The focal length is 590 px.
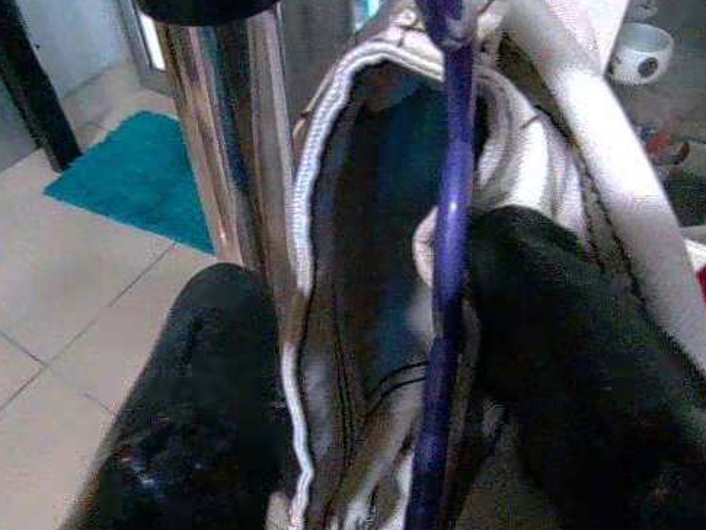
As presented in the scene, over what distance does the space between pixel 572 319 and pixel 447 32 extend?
3.7cm

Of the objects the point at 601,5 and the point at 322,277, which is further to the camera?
the point at 601,5

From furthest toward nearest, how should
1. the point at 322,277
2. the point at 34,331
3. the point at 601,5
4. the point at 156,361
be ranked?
the point at 34,331, the point at 601,5, the point at 322,277, the point at 156,361

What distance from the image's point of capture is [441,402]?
93 mm

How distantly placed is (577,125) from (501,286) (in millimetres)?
33

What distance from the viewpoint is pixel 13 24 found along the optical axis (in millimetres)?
1065

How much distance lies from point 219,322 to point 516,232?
4.4 centimetres

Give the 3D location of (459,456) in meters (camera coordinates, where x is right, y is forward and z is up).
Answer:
(0.018, 0.099, -0.032)

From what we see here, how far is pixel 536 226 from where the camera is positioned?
0.284 feet

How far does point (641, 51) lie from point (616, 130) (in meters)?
0.53

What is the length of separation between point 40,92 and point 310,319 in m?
1.31

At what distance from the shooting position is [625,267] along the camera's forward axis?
0.10m

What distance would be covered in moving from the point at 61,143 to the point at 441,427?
1.39 m

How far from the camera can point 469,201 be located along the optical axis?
8.8 cm

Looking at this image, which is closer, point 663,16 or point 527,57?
point 527,57

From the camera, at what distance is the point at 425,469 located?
0.308 feet

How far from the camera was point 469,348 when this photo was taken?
0.09 metres

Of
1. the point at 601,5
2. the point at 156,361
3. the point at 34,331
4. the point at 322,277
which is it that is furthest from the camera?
the point at 34,331

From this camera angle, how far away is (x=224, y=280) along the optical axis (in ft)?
0.29

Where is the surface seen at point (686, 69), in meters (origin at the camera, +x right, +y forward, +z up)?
(0.318, 0.552, 0.187)

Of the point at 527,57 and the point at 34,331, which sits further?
the point at 34,331

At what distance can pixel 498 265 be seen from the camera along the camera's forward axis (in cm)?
8.6

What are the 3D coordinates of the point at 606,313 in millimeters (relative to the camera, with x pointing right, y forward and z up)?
(29, 67, -5)
